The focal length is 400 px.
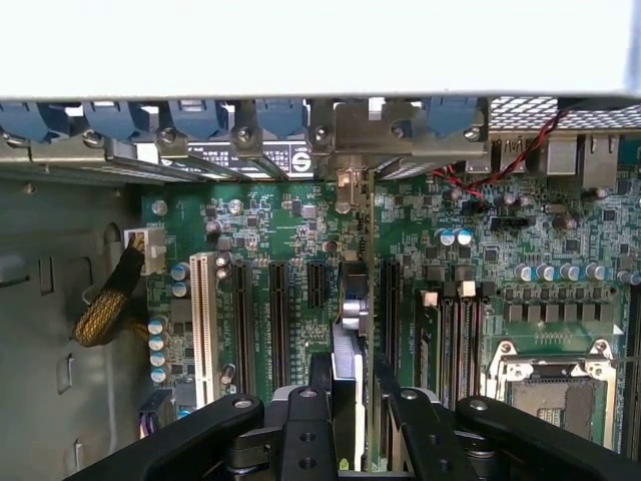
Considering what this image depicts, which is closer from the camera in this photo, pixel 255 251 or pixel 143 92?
pixel 143 92

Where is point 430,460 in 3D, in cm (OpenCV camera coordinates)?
(2.1, 4.1, 7.4)

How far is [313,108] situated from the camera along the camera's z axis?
0.335 ft

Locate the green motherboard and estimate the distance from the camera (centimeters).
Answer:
(291,215), 21.6 centimeters

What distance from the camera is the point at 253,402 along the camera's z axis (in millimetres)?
101

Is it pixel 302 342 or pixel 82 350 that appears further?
pixel 302 342

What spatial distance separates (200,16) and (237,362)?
0.627 ft

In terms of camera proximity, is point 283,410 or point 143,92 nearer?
point 143,92

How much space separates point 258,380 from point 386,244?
0.345 feet

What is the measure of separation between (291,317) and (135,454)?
0.14 metres

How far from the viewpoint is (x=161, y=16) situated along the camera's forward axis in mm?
61

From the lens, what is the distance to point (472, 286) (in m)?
0.20

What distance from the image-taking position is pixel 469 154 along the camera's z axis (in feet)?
0.35

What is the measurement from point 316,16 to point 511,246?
0.19m

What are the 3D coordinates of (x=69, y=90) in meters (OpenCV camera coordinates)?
(-0.040, -0.025, 0.062)

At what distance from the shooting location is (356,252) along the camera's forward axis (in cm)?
21.7

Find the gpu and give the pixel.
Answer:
(357, 302)

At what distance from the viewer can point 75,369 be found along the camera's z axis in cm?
16.9

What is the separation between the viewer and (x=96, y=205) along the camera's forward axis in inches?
7.30
